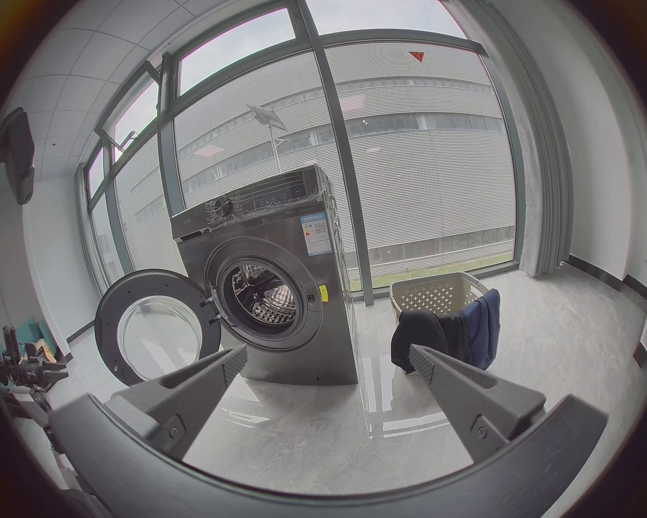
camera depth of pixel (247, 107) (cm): 98.6
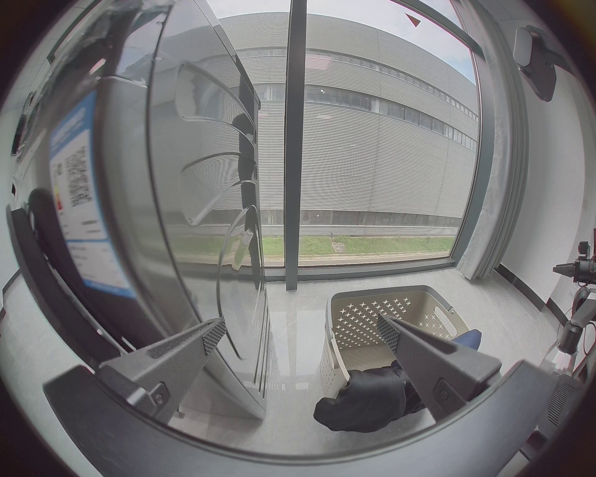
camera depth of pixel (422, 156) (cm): 76.2
